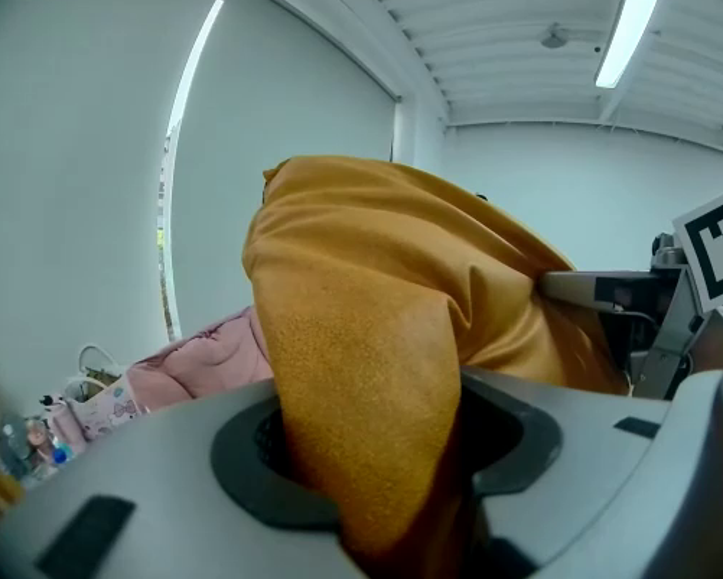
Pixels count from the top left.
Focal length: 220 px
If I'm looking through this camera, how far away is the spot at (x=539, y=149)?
5.3 feet.
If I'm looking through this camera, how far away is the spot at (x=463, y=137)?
6.7 feet.
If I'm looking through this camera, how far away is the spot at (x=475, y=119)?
6.0 feet.
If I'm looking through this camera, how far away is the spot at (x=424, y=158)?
6.0 feet.
